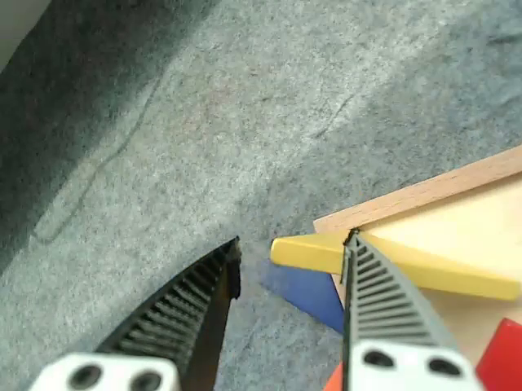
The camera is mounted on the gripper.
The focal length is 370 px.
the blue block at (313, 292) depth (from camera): 177 mm
